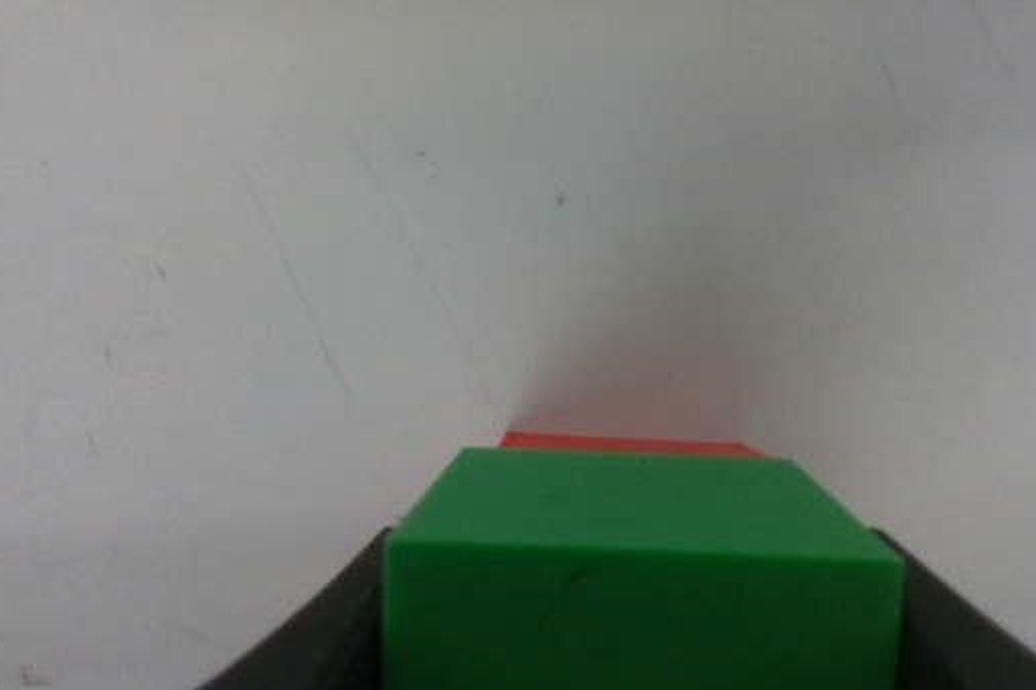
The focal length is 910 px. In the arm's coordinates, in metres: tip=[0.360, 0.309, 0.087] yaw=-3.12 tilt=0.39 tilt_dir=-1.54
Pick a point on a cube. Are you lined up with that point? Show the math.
Cube: pixel (644, 593)
Spot straight below the gripper: (622, 606)
Gap right in the image ≈ 0.000 m
Gap up in the image ≈ 0.007 m
Image right, in the arm's axes = (cos(yaw), sin(yaw)) = (cos(-3.12), sin(-3.12)) = (-1.000, -0.022)
Image up, in the arm's axes = (-sin(yaw), cos(yaw)) = (0.022, -1.000)
Move = gap right × image right + gap up × image up = 0.000 × (-1.000, -0.022) + 0.007 × (0.022, -1.000) = (0.000, -0.007) m
Goal = tip + move = (0.360, 0.309) + (0.000, -0.007) = (0.360, 0.302) m
Length of the move = √(0.000² + (-0.007)²) = 0.007 m
Lined up (within 0.02 m)? 0.007 < 0.02, so yes
